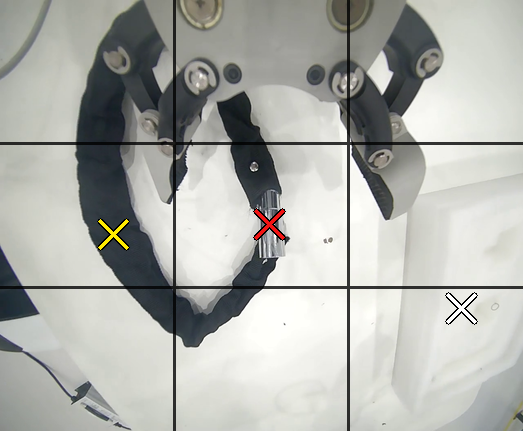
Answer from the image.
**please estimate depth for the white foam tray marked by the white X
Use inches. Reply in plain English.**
Looks like 8 inches.

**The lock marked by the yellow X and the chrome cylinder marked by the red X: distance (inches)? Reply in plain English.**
Just about 4 inches.

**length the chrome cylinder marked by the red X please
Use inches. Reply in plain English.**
2 inches, roughly.

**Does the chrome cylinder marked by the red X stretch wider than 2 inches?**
no

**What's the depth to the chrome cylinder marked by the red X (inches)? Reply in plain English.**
It's 5 inches away.

